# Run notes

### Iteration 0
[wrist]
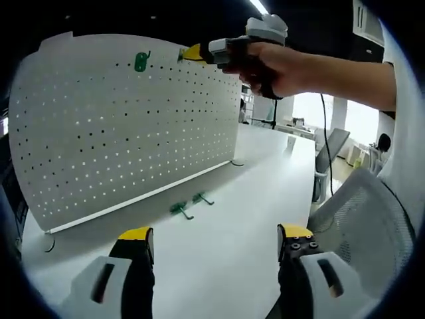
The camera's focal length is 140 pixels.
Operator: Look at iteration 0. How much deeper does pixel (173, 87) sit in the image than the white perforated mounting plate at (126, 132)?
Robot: 47 millimetres

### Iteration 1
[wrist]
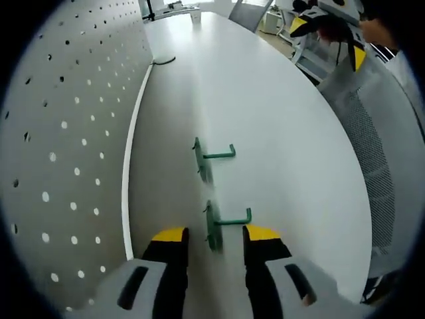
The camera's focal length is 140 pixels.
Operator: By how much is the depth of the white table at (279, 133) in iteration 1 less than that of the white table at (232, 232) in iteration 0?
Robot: 85 millimetres
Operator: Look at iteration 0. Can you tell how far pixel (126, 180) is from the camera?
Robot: 270 millimetres

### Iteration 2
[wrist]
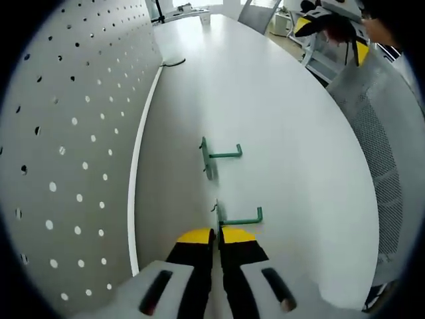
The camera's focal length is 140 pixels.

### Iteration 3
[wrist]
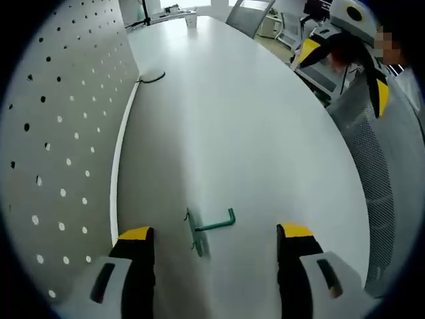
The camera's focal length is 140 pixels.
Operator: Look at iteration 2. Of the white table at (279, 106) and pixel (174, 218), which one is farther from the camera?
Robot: the white table at (279, 106)

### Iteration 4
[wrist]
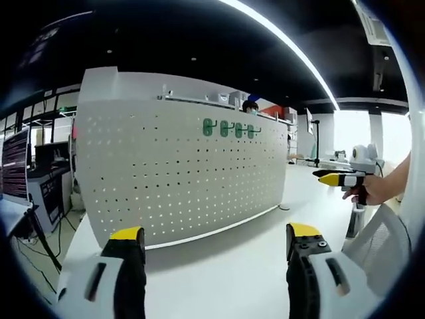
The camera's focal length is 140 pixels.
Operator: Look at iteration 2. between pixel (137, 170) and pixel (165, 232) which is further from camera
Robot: pixel (137, 170)
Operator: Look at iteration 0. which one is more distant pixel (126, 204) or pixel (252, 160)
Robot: pixel (252, 160)
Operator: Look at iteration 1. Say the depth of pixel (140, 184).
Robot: 141 millimetres
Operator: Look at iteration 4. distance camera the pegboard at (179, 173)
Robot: 325 millimetres
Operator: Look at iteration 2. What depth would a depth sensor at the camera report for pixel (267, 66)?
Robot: 234 millimetres
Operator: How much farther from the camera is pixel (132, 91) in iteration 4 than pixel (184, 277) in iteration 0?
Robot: 1956 millimetres
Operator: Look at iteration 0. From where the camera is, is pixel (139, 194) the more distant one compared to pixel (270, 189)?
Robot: no
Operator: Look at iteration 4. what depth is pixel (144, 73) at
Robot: 2160 millimetres
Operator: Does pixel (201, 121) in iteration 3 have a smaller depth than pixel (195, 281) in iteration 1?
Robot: no
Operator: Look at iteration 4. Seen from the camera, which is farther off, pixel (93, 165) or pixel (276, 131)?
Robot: pixel (276, 131)
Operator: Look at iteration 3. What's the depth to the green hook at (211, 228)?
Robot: 120 millimetres
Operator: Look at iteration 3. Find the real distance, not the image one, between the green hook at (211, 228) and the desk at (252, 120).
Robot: 141 millimetres
